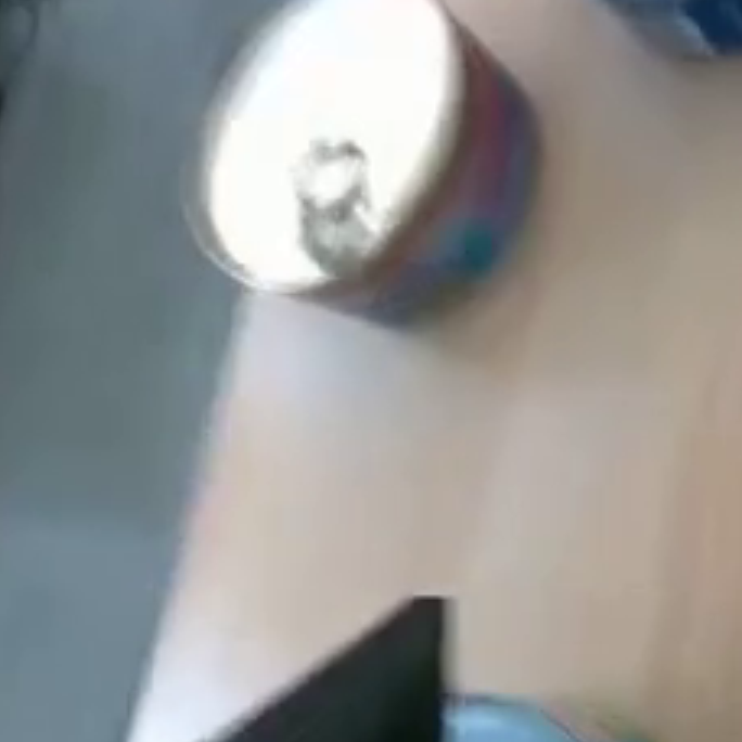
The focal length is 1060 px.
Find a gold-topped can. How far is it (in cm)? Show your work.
Pixel: (369, 157)
Opposite edges: (244, 282), (479, 47)
Apparent size = √((479 - 244)² + (282 - 47)²) = 332 px
Physical size ≈ 8.0 cm
Depth = focal length × physical size / apparent size = 1060 × 8.0 / 332 = 25.5 cm
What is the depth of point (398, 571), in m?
0.275
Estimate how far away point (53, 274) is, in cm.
210.7
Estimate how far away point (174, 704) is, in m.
0.309
